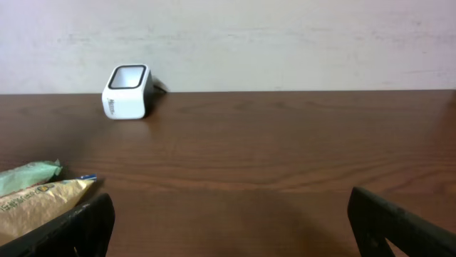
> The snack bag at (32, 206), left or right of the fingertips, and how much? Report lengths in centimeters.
21.3 centimeters to the left
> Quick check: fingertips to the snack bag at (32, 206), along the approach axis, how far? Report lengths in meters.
0.119 meters
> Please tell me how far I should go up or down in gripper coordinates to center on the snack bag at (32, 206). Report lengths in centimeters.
11.2 centimeters down
